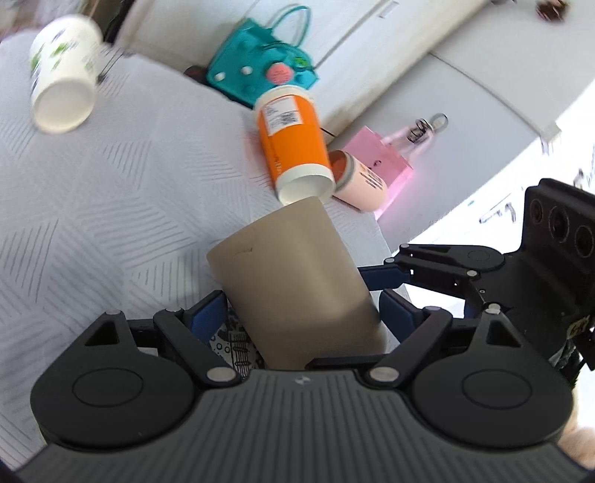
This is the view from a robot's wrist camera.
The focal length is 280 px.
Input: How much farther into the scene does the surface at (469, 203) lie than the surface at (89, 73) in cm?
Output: 64.9 centimeters
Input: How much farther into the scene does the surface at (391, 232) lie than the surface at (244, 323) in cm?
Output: 81.4 centimeters
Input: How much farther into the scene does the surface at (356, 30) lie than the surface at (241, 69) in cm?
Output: 14.2 centimeters
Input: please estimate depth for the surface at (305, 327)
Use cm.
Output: 12.3 centimeters
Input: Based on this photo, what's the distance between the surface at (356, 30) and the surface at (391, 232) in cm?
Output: 76.8 centimeters
